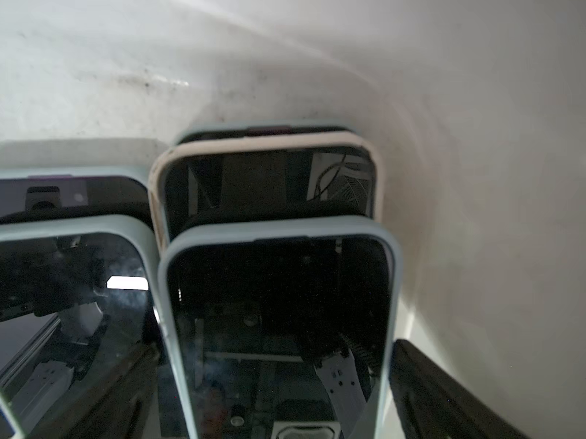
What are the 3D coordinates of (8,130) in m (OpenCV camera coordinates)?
(-0.104, -0.030, 0.080)

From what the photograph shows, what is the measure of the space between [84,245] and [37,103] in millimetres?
50

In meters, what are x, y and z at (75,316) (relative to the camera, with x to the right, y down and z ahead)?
(-0.087, 0.036, 0.091)

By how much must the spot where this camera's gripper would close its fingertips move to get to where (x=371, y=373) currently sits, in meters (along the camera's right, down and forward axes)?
(0.038, 0.005, 0.002)

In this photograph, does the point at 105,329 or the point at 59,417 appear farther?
the point at 105,329

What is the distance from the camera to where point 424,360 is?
0.082 m

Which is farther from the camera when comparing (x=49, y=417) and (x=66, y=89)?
(x=49, y=417)

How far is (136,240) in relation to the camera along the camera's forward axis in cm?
8.5

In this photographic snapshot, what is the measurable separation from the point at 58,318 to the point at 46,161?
58 mm

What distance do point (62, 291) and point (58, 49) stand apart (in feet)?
0.263

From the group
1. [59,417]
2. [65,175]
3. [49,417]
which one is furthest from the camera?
[49,417]

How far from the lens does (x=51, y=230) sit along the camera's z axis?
0.078 meters

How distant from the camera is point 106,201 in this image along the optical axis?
85 mm

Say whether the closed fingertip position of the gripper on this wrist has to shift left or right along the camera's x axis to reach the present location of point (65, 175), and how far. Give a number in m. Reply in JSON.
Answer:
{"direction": "left", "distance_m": 0.073}

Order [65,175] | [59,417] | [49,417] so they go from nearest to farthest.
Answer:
[59,417] < [65,175] < [49,417]

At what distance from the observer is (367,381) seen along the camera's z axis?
0.326 feet

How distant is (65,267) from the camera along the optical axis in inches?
3.33

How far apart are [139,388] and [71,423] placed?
28mm

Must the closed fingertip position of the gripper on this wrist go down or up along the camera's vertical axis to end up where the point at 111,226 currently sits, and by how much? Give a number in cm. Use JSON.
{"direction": "up", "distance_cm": 4.7}

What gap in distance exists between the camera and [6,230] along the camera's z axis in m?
0.076

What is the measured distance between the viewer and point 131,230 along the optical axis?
85mm

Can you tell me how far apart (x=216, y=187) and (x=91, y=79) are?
56mm

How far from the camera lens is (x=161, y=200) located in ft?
0.269

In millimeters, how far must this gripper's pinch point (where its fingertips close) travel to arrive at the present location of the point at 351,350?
31

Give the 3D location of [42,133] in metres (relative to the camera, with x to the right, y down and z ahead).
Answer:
(-0.093, -0.030, 0.082)

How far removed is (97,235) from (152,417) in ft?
0.249
